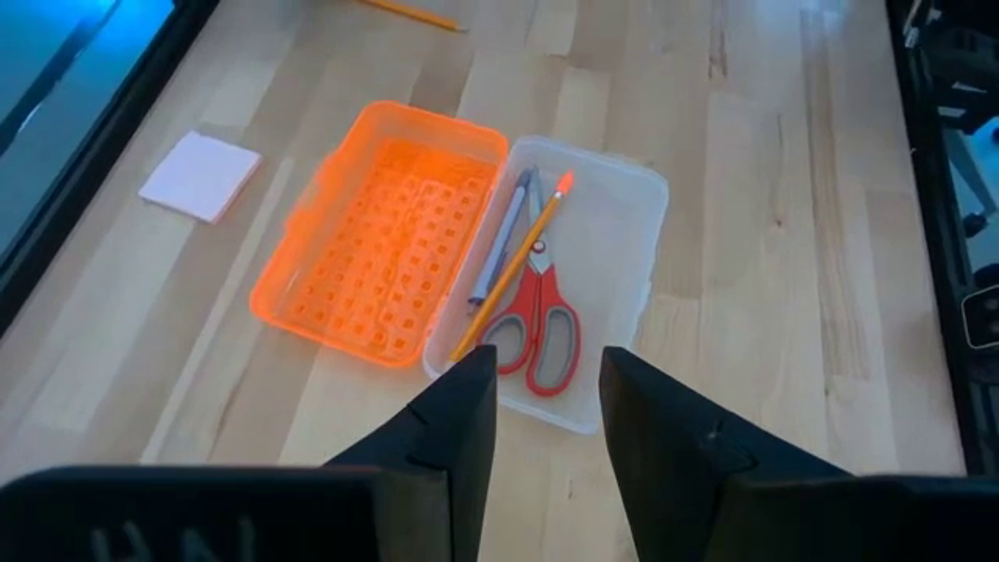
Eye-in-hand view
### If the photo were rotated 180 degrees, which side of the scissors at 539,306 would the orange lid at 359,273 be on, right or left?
right

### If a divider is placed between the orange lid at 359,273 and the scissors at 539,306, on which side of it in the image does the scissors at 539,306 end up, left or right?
right

